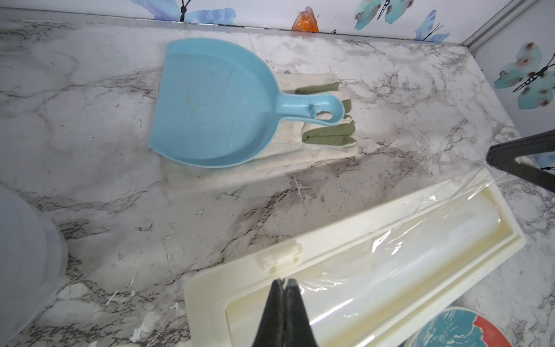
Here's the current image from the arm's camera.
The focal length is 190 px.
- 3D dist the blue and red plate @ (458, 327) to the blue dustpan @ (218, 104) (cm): 38
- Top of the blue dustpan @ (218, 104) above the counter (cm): 5
